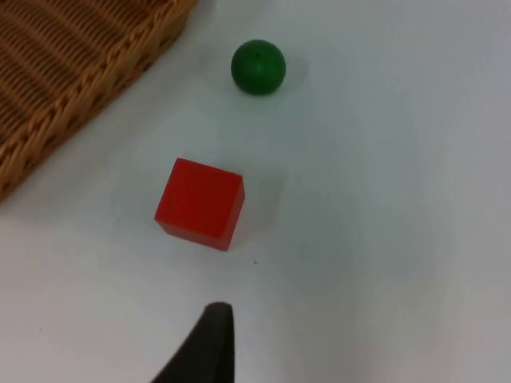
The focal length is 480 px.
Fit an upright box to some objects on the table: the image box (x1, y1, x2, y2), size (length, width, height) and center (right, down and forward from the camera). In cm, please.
- red cube: [155, 158, 245, 251]; [5.2, 5.1, 4.9]; [-3.8, 1.4, 36.0] cm
- green ball: [231, 40, 286, 96]; [4.2, 3.6, 4.0]; [0.2, -9.6, 40.3] cm

